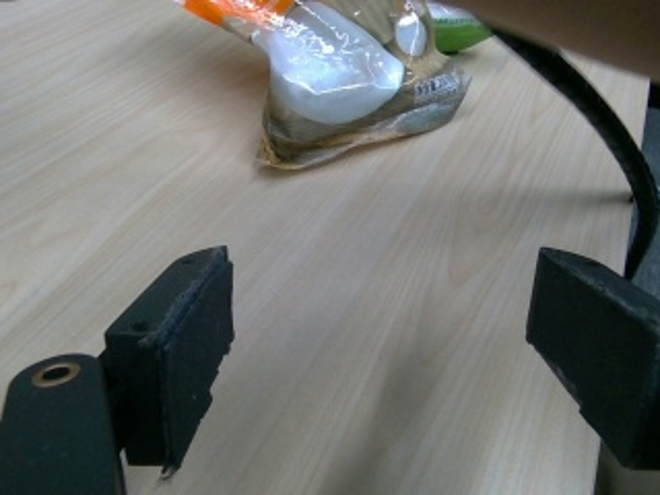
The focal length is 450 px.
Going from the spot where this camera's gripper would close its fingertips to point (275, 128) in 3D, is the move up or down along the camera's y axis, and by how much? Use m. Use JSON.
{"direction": "up", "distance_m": 0.071}

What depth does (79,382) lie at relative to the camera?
6.4cm

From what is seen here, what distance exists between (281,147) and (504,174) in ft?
0.415

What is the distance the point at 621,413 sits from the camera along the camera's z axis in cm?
7.4

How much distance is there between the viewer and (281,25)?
0.829 feet

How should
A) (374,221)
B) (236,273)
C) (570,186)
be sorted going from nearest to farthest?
(236,273)
(374,221)
(570,186)

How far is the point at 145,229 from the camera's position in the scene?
219 mm

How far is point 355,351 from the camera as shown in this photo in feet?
0.589

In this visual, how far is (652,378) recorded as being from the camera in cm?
6.8

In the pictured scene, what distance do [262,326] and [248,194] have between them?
0.263 ft

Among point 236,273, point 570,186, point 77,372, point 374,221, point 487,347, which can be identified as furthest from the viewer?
point 570,186

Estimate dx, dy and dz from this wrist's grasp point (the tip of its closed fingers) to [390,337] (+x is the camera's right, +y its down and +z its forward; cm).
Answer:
(1.2, 3.0, 7.1)

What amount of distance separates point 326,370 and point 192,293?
0.105 m

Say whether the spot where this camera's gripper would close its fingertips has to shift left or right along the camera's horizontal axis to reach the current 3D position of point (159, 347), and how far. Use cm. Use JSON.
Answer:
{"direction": "left", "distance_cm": 3.8}

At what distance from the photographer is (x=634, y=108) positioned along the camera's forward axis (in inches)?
11.90

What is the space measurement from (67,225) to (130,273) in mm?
48

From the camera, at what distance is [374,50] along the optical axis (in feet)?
0.856

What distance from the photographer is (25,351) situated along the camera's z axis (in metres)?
0.177

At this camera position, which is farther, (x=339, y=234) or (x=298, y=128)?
(x=298, y=128)

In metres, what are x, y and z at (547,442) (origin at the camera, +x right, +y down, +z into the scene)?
(0.078, 0.070, 0.158)

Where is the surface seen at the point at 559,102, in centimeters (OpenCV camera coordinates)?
(16.0, -10.1, 30.5)

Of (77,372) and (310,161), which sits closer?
(77,372)

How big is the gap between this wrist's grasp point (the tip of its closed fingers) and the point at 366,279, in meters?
0.090

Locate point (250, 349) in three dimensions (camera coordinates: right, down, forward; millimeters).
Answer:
(-32, 41, 180)

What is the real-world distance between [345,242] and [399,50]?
0.448ft

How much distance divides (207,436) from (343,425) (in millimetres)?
48
